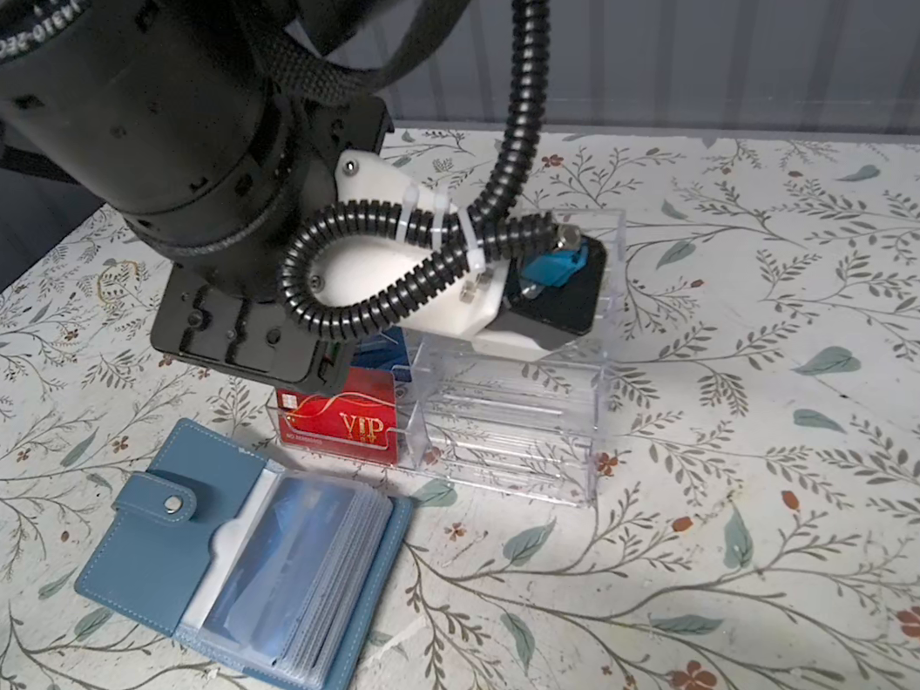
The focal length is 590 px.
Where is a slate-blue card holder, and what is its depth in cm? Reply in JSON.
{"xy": [165, 557], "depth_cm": 31.5}
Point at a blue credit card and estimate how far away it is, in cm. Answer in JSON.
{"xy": [278, 561], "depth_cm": 29.3}
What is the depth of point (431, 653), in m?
0.279
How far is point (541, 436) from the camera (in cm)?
33.8
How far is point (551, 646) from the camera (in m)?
0.267
